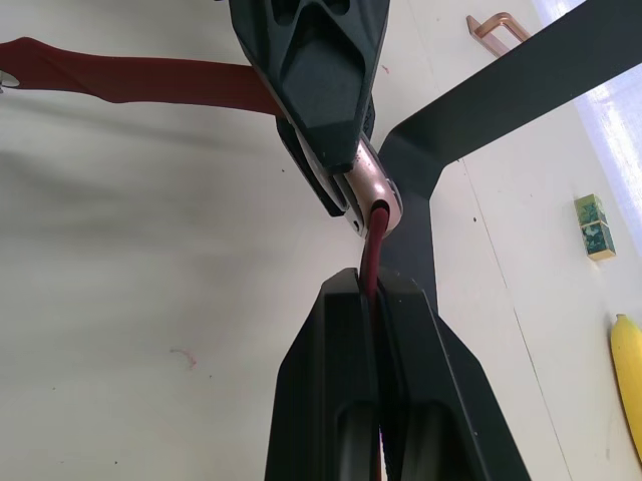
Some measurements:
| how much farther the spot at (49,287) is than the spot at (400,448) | 6.2 cm. |
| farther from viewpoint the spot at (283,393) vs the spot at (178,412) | The spot at (178,412). |
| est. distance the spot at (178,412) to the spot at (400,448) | 10.0 cm. |
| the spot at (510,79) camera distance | 17.7 cm. |
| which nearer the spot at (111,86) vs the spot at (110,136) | The spot at (111,86). |
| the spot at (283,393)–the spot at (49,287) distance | 10.1 cm. |
